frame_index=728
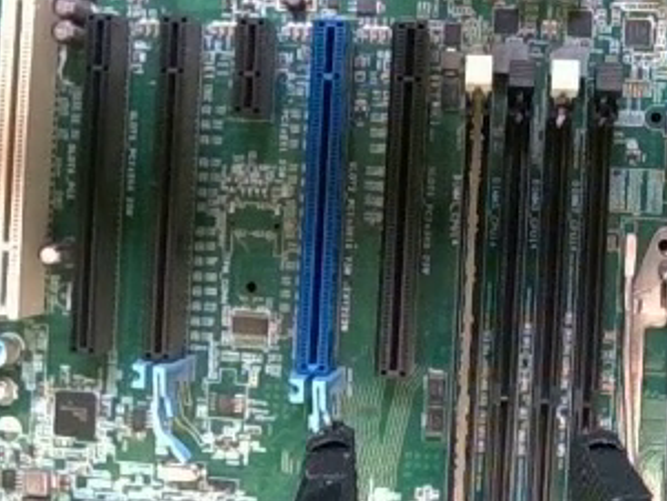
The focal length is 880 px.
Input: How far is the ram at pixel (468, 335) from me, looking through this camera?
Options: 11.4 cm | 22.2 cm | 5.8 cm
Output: 22.2 cm
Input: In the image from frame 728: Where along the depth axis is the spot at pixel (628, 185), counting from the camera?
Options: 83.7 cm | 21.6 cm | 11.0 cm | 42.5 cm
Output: 21.6 cm
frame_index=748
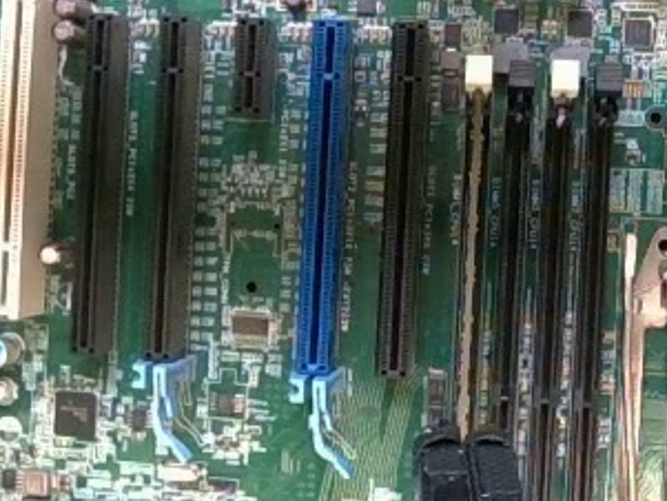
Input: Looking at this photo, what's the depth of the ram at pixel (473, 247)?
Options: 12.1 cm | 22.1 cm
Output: 22.1 cm
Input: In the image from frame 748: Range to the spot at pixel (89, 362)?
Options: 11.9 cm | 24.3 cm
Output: 24.3 cm
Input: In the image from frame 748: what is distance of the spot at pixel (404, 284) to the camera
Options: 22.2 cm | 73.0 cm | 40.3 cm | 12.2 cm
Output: 22.2 cm
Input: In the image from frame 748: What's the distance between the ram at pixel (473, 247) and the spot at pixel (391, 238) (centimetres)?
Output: 2.1 cm
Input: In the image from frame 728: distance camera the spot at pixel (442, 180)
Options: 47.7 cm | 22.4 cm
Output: 22.4 cm
